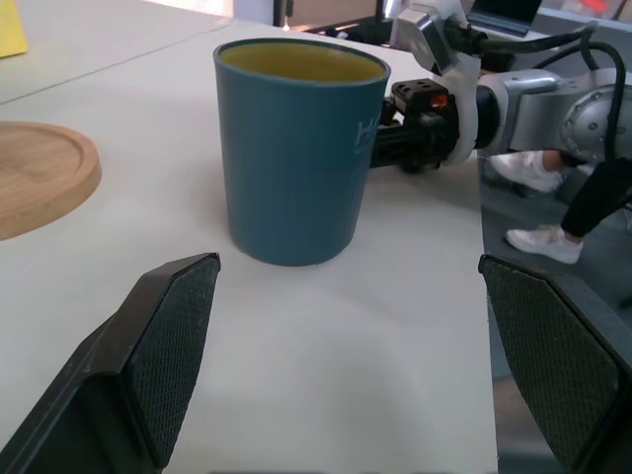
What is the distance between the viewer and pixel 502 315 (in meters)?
0.088

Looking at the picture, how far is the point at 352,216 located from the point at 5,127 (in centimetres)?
25.2

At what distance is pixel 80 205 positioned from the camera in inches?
9.24

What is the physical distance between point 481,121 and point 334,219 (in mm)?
168

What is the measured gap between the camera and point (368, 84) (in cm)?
16.0

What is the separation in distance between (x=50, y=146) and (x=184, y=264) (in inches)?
9.34

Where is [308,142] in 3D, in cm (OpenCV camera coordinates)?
(-0.3, -4.1, 16.5)

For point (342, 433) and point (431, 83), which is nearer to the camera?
point (342, 433)

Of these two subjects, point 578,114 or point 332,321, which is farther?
point 578,114

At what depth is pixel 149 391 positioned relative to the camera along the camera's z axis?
0.064 metres

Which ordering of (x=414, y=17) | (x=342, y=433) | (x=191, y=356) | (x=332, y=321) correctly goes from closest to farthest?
(x=191, y=356) → (x=342, y=433) → (x=332, y=321) → (x=414, y=17)

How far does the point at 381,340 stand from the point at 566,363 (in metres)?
0.112

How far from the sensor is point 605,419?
6.2 centimetres

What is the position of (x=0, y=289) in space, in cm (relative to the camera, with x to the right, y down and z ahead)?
(-14.8, 2.4, 18.0)

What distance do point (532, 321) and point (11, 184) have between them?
0.890 ft

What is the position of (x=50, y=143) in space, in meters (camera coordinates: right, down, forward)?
(-0.181, -0.065, 0.263)

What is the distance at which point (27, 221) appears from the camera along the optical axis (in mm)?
212

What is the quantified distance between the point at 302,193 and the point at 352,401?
0.091 m

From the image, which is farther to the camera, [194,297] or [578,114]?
[578,114]

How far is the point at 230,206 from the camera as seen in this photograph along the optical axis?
0.665ft

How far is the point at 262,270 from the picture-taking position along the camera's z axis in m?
0.206

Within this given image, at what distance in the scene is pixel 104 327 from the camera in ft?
0.216

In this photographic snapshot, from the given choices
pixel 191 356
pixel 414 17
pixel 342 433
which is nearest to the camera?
pixel 191 356
